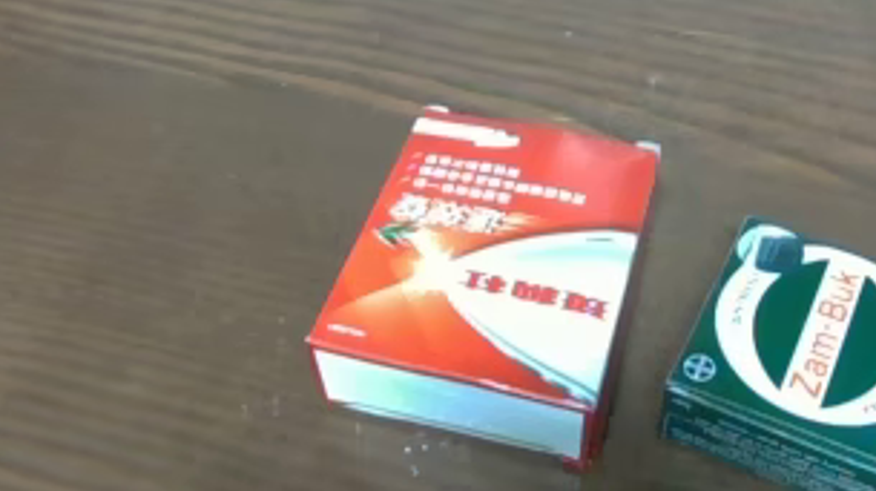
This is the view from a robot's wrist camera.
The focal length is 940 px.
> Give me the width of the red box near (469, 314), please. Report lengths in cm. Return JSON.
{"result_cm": 7.0}
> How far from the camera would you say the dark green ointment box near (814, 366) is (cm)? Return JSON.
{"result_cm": 22.6}
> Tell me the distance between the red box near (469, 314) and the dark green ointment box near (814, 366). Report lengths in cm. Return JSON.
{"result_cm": 8.4}
